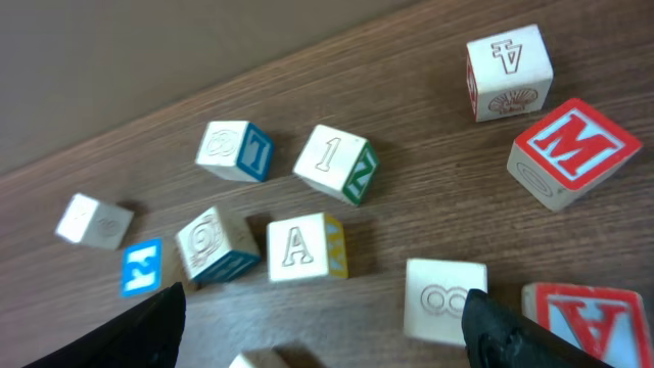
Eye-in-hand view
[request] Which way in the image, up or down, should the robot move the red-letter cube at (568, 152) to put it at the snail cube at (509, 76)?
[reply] Up.
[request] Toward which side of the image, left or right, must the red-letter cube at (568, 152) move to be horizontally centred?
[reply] Left.
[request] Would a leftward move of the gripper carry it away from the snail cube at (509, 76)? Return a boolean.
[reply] True
